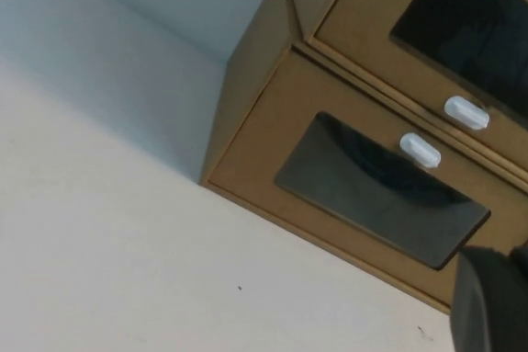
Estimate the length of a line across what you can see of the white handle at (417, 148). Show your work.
Real size ≈ 3.5 cm
Endpoints: (402, 136), (438, 164)
Size in the image = √((438 - 402)² + (164 - 136)²) = 46 px
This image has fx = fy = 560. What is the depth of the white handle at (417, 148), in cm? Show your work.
Depth = focal length · real size / size in the image = 560 · 3.5 / 46 = 42.6 cm
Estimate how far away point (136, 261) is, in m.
0.312
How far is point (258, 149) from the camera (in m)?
0.407
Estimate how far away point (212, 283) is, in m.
0.333
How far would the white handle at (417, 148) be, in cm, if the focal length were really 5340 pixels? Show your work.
Depth = focal length · real size / size in the image = 5340 · 3.5 / 46 = 406.3 cm
